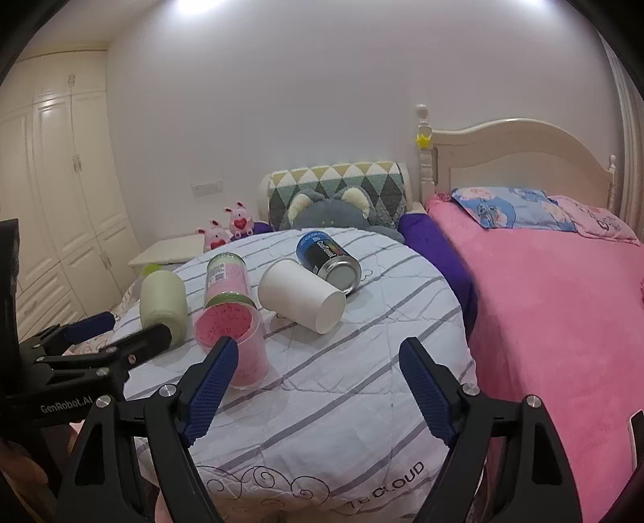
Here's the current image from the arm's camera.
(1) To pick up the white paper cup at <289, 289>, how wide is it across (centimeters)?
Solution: 5.7 centimetres.
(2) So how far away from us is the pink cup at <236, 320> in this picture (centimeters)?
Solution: 25.0 centimetres.
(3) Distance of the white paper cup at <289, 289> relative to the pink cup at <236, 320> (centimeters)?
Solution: 6.7 centimetres.
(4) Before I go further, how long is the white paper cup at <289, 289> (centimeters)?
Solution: 10.2 centimetres.
